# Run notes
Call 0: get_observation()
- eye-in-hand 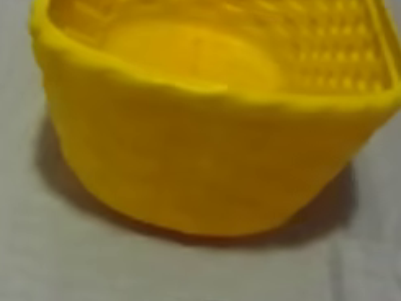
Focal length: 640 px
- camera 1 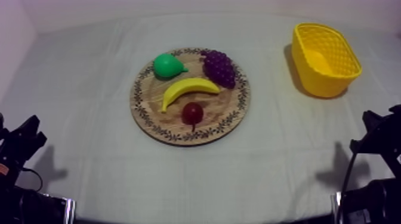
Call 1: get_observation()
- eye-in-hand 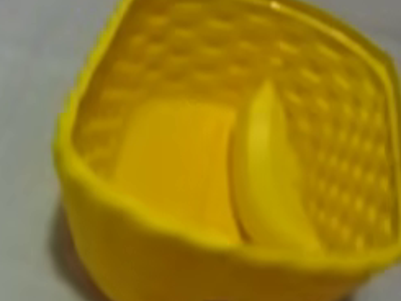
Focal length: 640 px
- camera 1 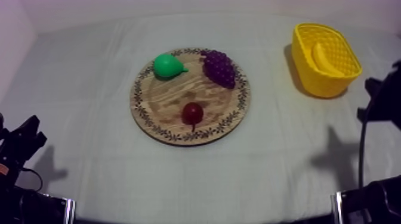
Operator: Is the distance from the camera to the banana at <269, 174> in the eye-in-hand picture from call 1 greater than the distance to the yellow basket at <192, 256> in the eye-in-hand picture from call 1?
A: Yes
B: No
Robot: A
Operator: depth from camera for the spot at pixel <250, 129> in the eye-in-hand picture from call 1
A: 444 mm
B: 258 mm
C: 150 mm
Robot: A
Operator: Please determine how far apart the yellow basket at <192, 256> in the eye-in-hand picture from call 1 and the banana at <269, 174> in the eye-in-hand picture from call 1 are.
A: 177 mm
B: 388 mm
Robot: A
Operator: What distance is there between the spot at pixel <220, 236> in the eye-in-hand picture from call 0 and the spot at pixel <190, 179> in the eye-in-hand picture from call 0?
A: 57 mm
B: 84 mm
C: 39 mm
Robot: A
